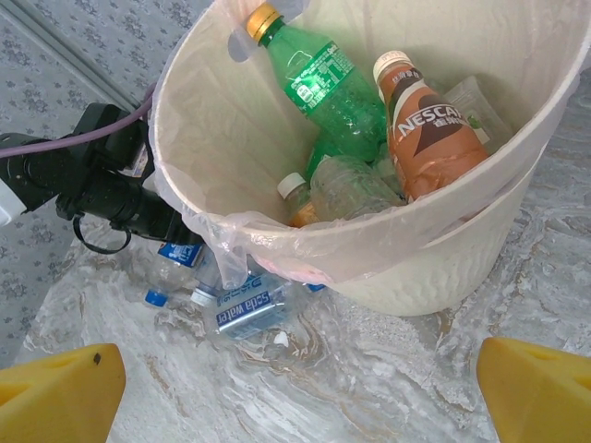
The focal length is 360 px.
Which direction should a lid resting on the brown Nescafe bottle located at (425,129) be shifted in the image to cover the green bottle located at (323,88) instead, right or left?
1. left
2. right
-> 1
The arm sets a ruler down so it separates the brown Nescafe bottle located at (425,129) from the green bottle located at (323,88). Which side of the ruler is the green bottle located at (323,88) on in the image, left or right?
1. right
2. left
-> 2
